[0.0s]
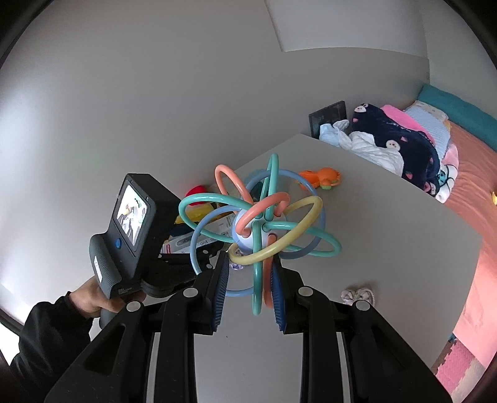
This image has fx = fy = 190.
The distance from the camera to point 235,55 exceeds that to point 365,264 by 7cm.
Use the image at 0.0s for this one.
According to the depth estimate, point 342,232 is 24cm from the camera.
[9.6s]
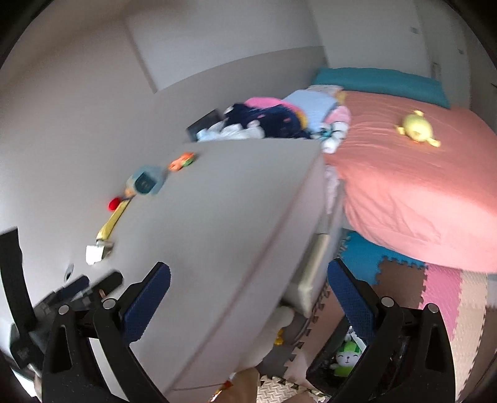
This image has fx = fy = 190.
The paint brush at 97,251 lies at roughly 31cm from the camera.
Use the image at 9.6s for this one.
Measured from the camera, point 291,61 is 108cm away.
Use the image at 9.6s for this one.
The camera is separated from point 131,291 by 7cm.
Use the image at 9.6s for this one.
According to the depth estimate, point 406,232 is 61cm from the camera.
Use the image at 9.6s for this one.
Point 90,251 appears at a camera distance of 31cm.
